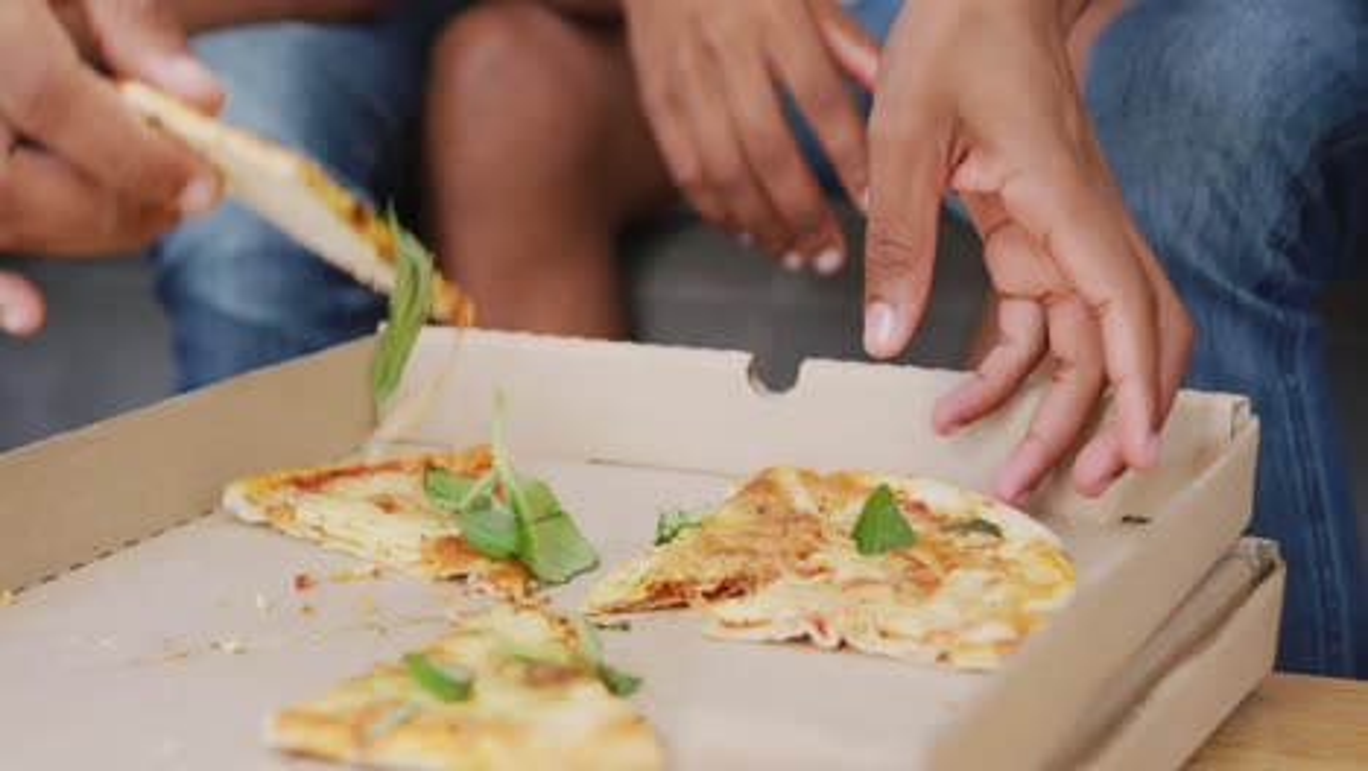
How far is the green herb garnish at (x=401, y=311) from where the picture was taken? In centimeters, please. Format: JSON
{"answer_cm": 106.1}

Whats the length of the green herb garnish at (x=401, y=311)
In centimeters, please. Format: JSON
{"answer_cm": 6.0}

